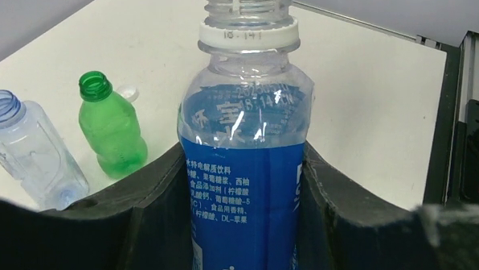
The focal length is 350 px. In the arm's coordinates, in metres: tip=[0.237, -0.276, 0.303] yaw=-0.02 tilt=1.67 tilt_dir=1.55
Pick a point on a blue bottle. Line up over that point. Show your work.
Blue bottle: pixel (246, 104)
Going straight down, the gripper lands at: (248, 139)
Offset right in the image: about -0.002 m
Offset up in the image: about -0.023 m (measured parallel to the ground, though from here the point appears above the landing spot)
Image right, in the arm's axes = (cos(yaw), sin(yaw)) = (cos(-0.02), sin(-0.02)) = (1.000, -0.020)
Image up, in the arm's axes = (-sin(yaw), cos(yaw)) = (0.020, 1.000)
Move = offset right * image right + offset up * image up = -0.002 * (1.000, -0.020) + (-0.023) * (0.020, 1.000) = (-0.002, -0.023) m
Goal = tip + move = (0.237, -0.276) + (-0.002, -0.023) = (0.235, -0.299) m
Distance to move = sqrt((-0.002)^2 + (-0.023)^2) = 0.023 m
Lined up already (within 0.02 m)? 0.023 >= 0.02, so no
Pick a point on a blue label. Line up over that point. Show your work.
Blue label: pixel (243, 180)
Going straight down, the gripper lands at: (248, 139)
Offset right in the image: about -0.001 m
Offset up in the image: about -0.041 m
Image right, in the arm's axes = (cos(yaw), sin(yaw)) = (cos(-0.02), sin(-0.02)) = (1.000, -0.020)
Image up, in the arm's axes = (-sin(yaw), cos(yaw)) = (0.020, 1.000)
Move = offset right * image right + offset up * image up = -0.001 * (1.000, -0.020) + (-0.041) * (0.020, 1.000) = (-0.002, -0.041) m
Goal = tip + move = (0.237, -0.276) + (-0.002, -0.041) = (0.235, -0.317) m
Distance to move = sqrt((-0.002)^2 + (-0.041)^2) = 0.041 m
Lined up already (within 0.02 m)? 0.041 >= 0.02, so no
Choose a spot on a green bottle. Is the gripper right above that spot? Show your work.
Green bottle: pixel (109, 123)
Going straight down, the gripper lands at: (248, 139)
Offset right in the image: about -0.150 m
Offset up in the image: about 0.153 m
Image right, in the arm's axes = (cos(yaw), sin(yaw)) = (cos(-0.02), sin(-0.02)) = (1.000, -0.020)
Image up, in the arm's axes = (-sin(yaw), cos(yaw)) = (0.020, 1.000)
Move = offset right * image right + offset up * image up = -0.150 * (1.000, -0.020) + 0.153 * (0.020, 1.000) = (-0.147, 0.156) m
Goal = tip + move = (0.237, -0.276) + (-0.147, 0.156) = (0.090, -0.120) m
Distance to move = sqrt((-0.147)^2 + 0.156^2) = 0.214 m
Lined up (within 0.02 m)? 0.214 >= 0.02, so no
